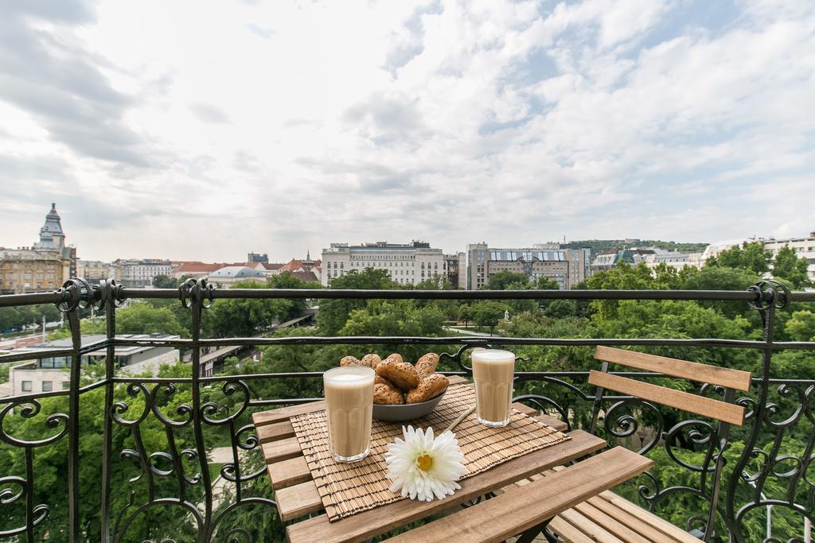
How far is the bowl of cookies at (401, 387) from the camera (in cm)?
88.8
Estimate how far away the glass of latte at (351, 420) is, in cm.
72.9
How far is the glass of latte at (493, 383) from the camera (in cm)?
89.9
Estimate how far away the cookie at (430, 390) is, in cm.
88.2
